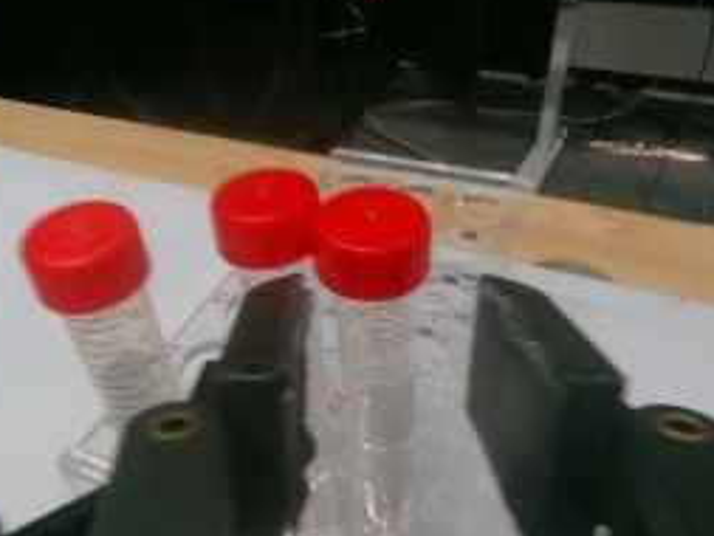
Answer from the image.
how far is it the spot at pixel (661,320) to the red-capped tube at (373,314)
Approx. 203 mm.
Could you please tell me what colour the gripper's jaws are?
The gripper's jaws are black.
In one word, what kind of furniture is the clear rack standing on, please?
Table
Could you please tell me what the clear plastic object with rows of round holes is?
It is a rack for holding tubes.
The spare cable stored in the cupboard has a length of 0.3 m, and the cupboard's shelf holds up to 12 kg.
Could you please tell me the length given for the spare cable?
0.3 m
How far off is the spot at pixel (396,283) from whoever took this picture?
Approx. 105 mm.
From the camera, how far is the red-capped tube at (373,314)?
Approx. 111 mm.
